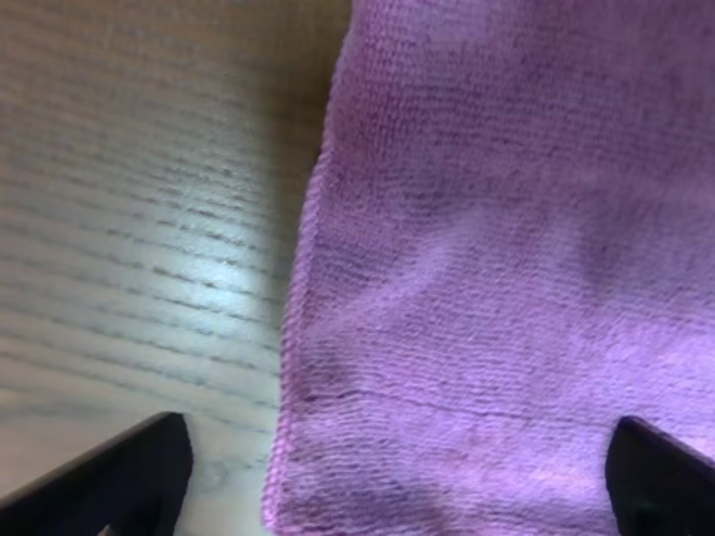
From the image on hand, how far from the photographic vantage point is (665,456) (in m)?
0.071

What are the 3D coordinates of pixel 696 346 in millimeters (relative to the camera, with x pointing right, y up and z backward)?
(90, -21, -121)

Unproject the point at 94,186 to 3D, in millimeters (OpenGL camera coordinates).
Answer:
(-63, 19, -120)

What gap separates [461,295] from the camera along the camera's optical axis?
124 mm

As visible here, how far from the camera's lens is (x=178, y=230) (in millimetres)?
123

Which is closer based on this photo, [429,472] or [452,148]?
[452,148]

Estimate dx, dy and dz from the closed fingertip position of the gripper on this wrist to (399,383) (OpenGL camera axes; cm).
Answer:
(0.5, 0.2, -3.7)

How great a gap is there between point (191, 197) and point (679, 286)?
0.412ft

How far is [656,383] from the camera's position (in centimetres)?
12.7

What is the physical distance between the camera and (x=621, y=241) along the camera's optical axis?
0.382 feet

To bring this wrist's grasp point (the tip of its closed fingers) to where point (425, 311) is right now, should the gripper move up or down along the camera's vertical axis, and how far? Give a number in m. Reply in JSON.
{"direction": "up", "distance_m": 0.023}

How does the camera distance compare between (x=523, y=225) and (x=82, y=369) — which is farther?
(x=82, y=369)

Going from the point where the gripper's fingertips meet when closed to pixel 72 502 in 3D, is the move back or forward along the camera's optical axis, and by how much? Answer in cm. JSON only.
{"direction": "back", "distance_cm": 3.1}

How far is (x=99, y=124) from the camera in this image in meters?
0.115

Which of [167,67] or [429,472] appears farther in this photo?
[429,472]

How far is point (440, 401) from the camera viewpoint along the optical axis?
0.134 meters

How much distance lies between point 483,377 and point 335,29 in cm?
9.5

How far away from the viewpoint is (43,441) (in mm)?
147

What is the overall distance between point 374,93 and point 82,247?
3.23 inches

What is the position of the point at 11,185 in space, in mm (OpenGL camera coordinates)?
(-82, 20, -121)

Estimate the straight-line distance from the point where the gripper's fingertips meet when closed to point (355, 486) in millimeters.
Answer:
57

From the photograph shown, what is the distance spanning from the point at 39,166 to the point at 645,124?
142mm

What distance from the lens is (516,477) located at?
14.3 cm

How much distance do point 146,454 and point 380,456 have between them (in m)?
0.076

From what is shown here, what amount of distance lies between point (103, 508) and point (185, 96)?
0.275ft
